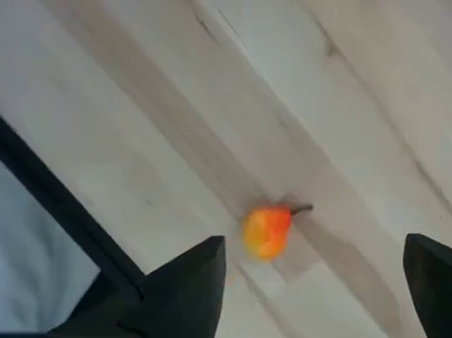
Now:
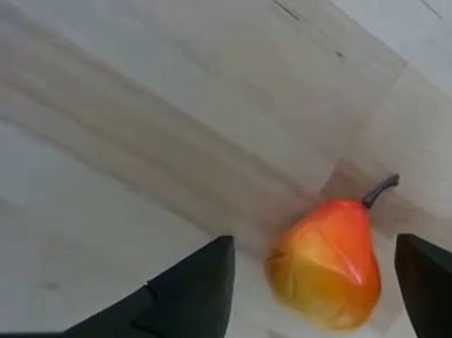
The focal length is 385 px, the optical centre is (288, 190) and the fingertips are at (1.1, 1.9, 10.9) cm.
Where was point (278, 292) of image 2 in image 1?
[241, 233]
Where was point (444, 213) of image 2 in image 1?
[331, 231]
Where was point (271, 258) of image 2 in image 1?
[241, 220]
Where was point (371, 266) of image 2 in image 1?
[283, 238]
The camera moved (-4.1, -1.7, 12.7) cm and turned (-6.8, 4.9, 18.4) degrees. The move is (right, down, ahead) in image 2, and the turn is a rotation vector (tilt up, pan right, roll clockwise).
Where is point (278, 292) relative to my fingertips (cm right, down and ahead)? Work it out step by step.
Same point in image 1: (241, 233)
Lens distortion: small
Without the rotation = (241, 233) rotated by (6.8, -4.9, -18.4) degrees = (217, 206)
Disparity in y = 206 − 292 = -86 px
Pixels from centre = 206 − 190 = 16 px
Depth = (focal length × move down − pixels from centre × move ahead) ÷ disparity = (385 × (-1.7) − 16 × 12.7) ÷ (-86) = (-654.5 − 203.2) ÷ (-86) = -857.7 ÷ (-86) = 10.0 cm
Right of the camera = (x − centre x) × depth ÷ focal length = (278 − 288) × 10.0 ÷ 385 = -0.3 cm
Down from the camera = (y − centre y) × depth ÷ focal length = (292 − 190) × 10.0 ÷ 385 = 2.6 cm
Offset = (right, down, depth) − fingertips = (-0.3, 2.6, 10.0) − (1.1, 1.9, 10.9) = (-1.4, 0.7, -0.9) cm
Between the fingers? yes
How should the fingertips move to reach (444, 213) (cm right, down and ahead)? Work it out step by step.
Same point in image 1: (331, 231)
Lens distortion: small
Without the rotation = (331, 231) rotated by (6.8, -4.9, -18.4) degrees = (302, 176)
Disparity in x = 302 − 444 = -142 px
Pixels from centre = 302 − 288 = 14 px
Depth = (focal length × move right − pixels from centre × move ahead) ÷ disparity = (385 × (-4.1) − 14 × 12.7) ÷ (-142) = (-1578.5 − 177.8) ÷ (-142) = -1756.3 ÷ (-142) = 12.4 cm
Right of the camera = (x − centre x) × depth ÷ focal length = (444 − 288) × 12.4 ÷ 385 = 5.0 cm
Down from the camera = (y − centre y) × depth ÷ focal length = (213 − 190) × 12.4 ÷ 385 = 0.7 cm
Offset = (right, down, depth) − fingertips = (5.0, 0.7, 12.4) − (1.1, 1.9, 10.9) = (3.9, -1.2, 1.5) cm
Between the fingers? no
